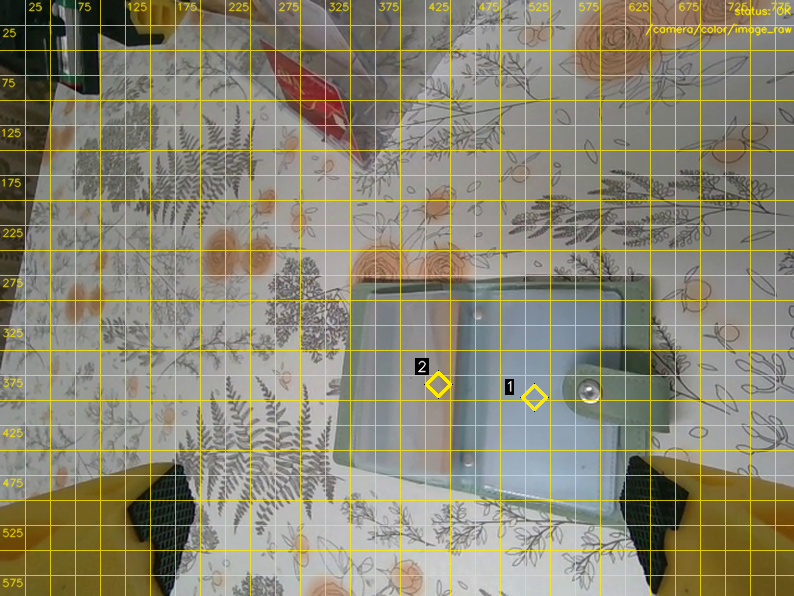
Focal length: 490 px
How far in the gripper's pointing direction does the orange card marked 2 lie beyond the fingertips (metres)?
0.130
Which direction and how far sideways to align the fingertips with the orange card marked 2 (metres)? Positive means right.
+0.019
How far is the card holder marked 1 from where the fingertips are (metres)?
0.139
